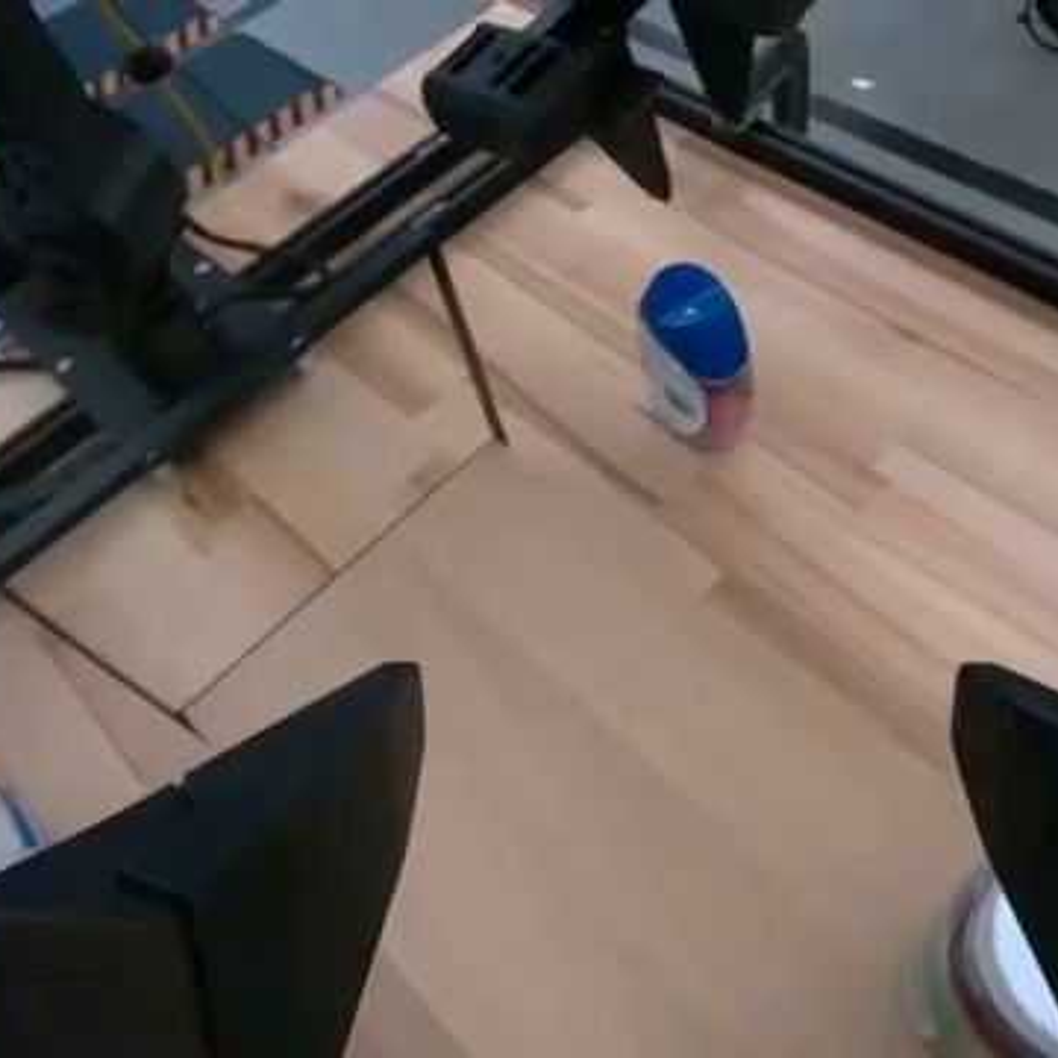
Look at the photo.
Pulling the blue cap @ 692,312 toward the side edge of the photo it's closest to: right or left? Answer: Right.
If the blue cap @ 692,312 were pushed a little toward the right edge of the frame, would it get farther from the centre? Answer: Yes.
